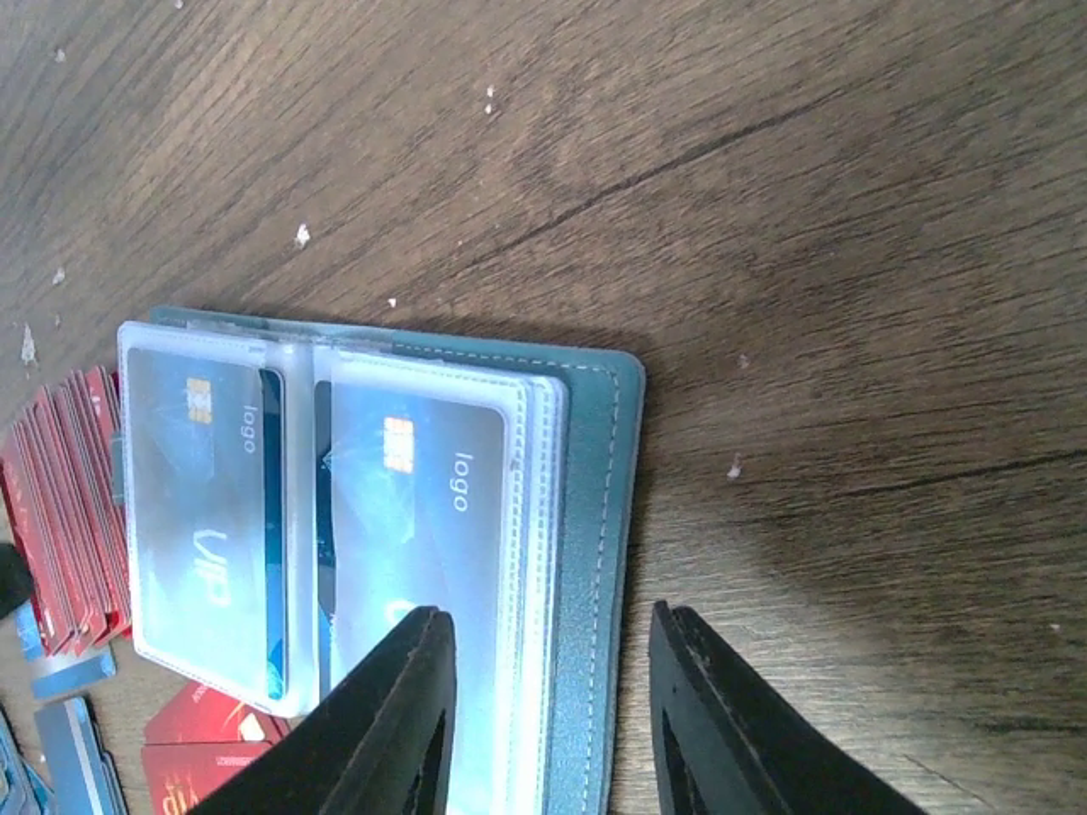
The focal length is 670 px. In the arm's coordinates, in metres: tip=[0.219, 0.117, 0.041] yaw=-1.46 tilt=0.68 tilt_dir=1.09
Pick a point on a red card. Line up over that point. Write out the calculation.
Red card: at (182, 773)
Spot straight below the gripper: (635, 592)
Gap right in the picture: about -0.168 m
Gap up in the picture: about -0.098 m
Picture right, in the arm's axes = (cos(yaw), sin(yaw)) = (cos(-1.46), sin(-1.46)) = (0.111, -0.994)
Picture up, in the arm's axes = (-sin(yaw), cos(yaw)) = (0.994, 0.111)
Move = gap right * picture right + gap up * picture up = -0.168 * (0.111, -0.994) + (-0.098) * (0.994, 0.111) = (-0.116, 0.156) m
Goal = tip + move = (0.219, 0.117) + (-0.116, 0.156) = (0.103, 0.273) m
Distance to move = sqrt((-0.116)^2 + 0.156^2) = 0.194 m
Lined up to begin with (within 0.02 m)? 0.194 >= 0.02, so no
